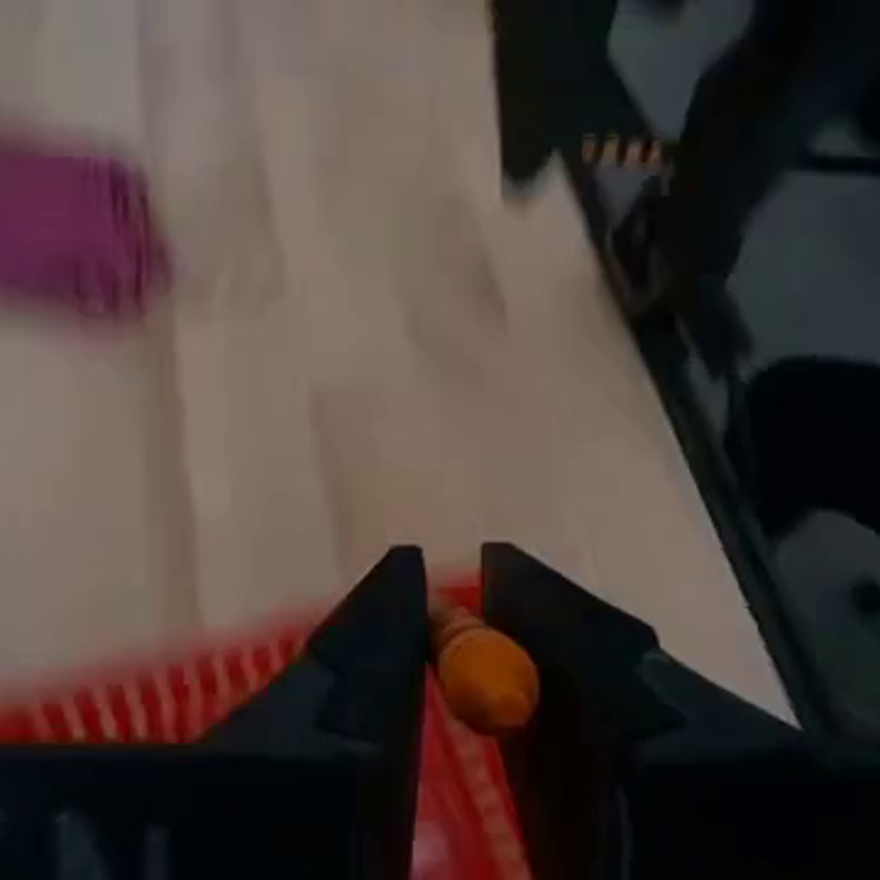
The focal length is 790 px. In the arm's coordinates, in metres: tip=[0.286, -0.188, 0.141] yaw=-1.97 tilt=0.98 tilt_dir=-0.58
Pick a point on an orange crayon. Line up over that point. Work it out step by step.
Orange crayon: at (477, 671)
Where the gripper would land: (300, 796)
Gap right in the image: about -0.008 m (measured parallel to the ground, though from here the point appears right of the landing spot)
Gap up in the image: about -0.022 m (measured parallel to the ground, though from here the point appears above the landing spot)
Image right, in the arm's axes = (cos(yaw), sin(yaw)) = (cos(-1.97), sin(-1.97)) = (-0.389, -0.921)
Image up, in the arm's axes = (-sin(yaw), cos(yaw)) = (0.921, -0.389)
Move = gap right * image right + gap up * image up = -0.008 * (-0.389, -0.921) + (-0.022) * (0.921, -0.389) = (-0.017, 0.016) m
Target = tip + move = (0.286, -0.188) + (-0.017, 0.016) = (0.269, -0.172) m
Distance to move = sqrt((-0.017)^2 + 0.016^2) = 0.023 m
Already lined up (within 0.02 m)? 0.023 >= 0.02, so no
